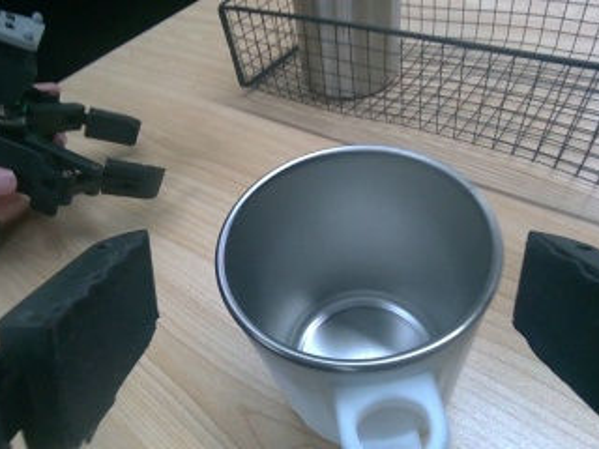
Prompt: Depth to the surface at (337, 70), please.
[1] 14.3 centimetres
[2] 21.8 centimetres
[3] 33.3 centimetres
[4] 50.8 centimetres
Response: 3

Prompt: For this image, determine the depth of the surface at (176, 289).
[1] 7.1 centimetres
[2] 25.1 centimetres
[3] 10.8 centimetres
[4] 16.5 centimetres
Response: 2

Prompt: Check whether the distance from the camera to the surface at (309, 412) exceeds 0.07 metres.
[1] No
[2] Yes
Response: 2

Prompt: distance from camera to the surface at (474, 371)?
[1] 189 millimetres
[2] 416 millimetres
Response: 1

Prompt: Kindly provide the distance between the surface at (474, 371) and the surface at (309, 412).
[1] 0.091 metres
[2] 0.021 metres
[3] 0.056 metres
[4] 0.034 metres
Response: 1

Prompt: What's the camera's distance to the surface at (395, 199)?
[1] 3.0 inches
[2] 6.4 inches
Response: 2

